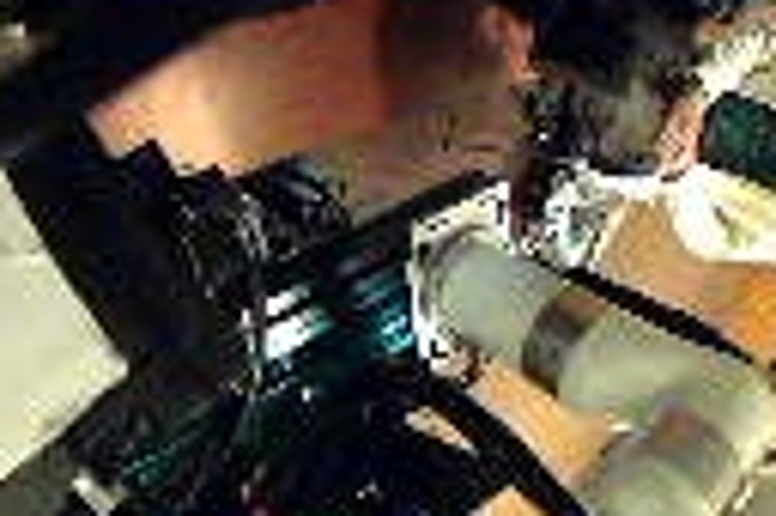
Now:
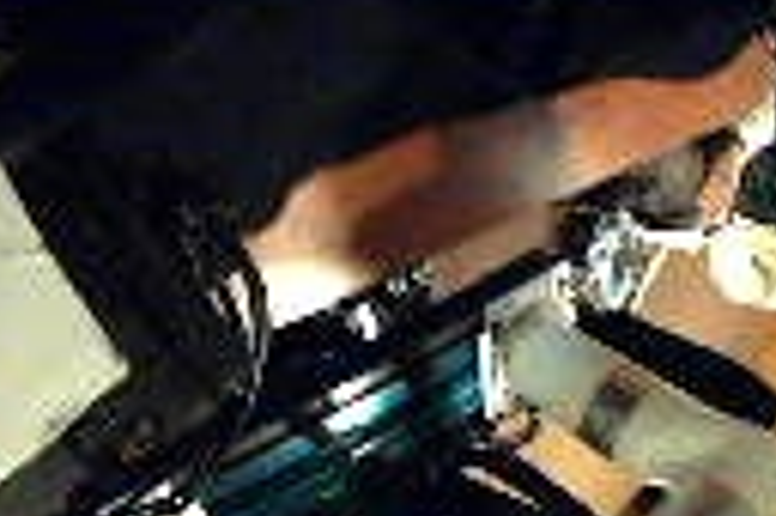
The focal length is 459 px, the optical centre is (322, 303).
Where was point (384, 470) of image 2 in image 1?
[310, 411]
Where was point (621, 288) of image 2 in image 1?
[579, 245]
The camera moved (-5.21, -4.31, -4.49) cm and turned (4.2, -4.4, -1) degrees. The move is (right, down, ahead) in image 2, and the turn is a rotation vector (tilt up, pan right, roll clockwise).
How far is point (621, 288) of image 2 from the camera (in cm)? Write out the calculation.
In image 1: (579, 245)
Lens distortion: too large to triangulate
Depth ≈ 146.5 cm
